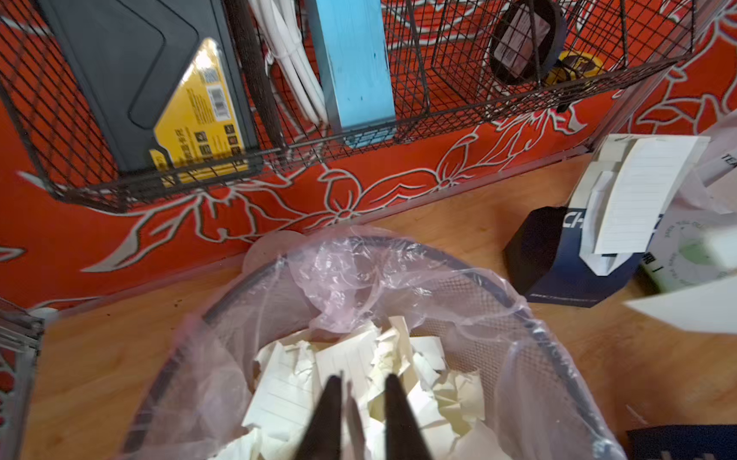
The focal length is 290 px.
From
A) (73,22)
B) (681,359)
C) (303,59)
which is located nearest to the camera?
(73,22)

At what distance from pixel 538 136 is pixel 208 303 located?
2.350 feet

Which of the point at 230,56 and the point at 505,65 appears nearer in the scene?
the point at 230,56

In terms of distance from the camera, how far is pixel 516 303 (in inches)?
7.22

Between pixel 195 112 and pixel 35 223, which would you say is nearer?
pixel 195 112

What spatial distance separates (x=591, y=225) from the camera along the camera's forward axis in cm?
37.9

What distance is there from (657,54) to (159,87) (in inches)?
34.37

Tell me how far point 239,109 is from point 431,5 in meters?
0.271

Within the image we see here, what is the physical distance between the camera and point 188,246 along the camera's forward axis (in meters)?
0.448

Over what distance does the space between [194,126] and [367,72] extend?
0.130 metres

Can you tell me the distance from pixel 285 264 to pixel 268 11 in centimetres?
14.4

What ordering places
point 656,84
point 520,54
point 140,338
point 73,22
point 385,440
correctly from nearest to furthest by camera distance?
point 385,440 < point 73,22 < point 520,54 < point 140,338 < point 656,84

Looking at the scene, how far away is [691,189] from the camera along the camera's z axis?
441 millimetres

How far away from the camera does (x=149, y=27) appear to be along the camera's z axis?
16.2 centimetres

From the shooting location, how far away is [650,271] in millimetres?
485

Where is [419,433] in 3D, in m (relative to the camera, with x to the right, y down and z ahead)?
(0.012, 0.046, 0.071)

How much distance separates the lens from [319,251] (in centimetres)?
19.3

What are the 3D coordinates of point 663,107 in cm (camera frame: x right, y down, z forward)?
(64.5, -25.2, 64.3)

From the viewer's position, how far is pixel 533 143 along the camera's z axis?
0.662m

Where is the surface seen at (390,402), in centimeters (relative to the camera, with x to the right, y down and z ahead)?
(0.6, 4.5, 8.0)

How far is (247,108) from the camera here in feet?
0.652

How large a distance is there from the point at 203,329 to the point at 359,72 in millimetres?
196

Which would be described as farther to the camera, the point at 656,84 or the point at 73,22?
the point at 656,84
